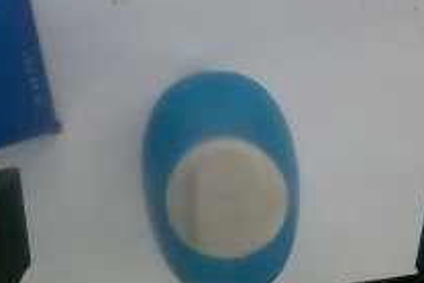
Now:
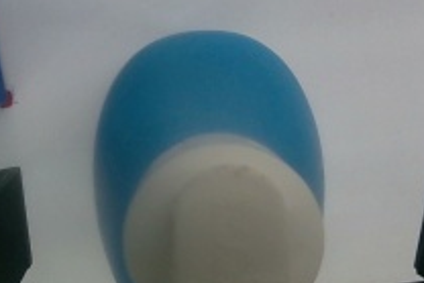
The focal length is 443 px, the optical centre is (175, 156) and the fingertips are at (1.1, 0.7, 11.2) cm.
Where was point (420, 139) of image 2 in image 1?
[407, 151]
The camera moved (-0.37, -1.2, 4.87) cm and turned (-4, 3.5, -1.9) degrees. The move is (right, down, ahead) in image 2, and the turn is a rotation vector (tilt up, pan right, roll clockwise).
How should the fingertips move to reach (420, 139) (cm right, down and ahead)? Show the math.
Same point in image 1: (407, 151)
Lens distortion: small
With the camera's turn undone = (407, 151) rotated by (4, -3.5, 1.9) degrees = (375, 128)
Parallax in x = 375 - 420 = -45 px
Pixels from centre = 375 - 175 = 200 px
Depth = (focal length × move right - pixels from centre × move ahead) / parallax = (443 × (-0.37) - 200 × 4.87) / (-45) = (-163.91 - 974) / (-45) = -1137.91 / (-45) = 25.3 cm
Right of the camera = (x - centre x) × depth / focal length = (420 - 175) × 25.3 / 443 = 14.0 cm
Down from the camera = (y - centre y) × depth / focal length = (139 - 156) × 25.3 / 443 = -1.0 cm
Offset = (right, down, depth) - fingertips = (14.0, -1.0, 25.3) - (1.1, 0.7, 11.2) = (12.9, -1.7, 14.1) cm
If I closed now, would that point be between the fingertips? no
